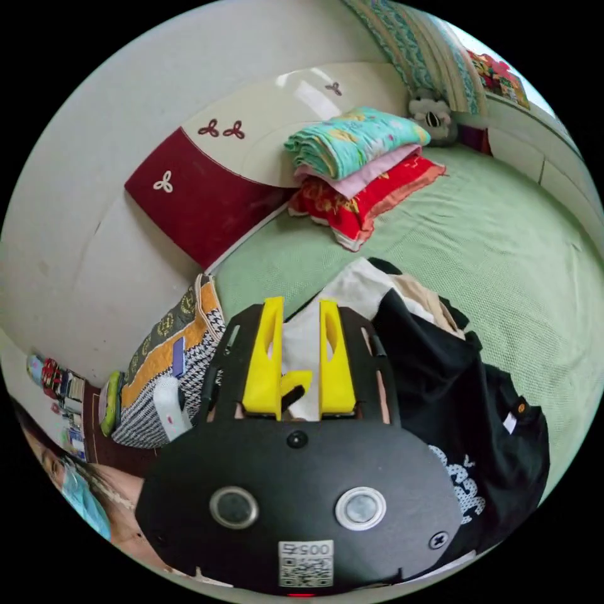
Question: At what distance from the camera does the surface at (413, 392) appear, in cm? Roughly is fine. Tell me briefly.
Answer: Looks like 22 centimetres.

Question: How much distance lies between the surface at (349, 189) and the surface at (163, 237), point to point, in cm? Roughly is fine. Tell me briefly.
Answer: About 83 centimetres apart.

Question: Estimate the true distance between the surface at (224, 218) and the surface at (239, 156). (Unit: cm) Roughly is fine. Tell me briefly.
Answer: roughly 26 centimetres

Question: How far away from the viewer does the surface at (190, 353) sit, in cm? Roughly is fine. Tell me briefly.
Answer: Roughly 59 centimetres from the viewpoint.

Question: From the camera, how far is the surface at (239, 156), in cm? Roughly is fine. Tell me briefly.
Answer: 52 centimetres.

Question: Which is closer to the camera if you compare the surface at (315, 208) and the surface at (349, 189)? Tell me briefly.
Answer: I'd say the surface at (349, 189).

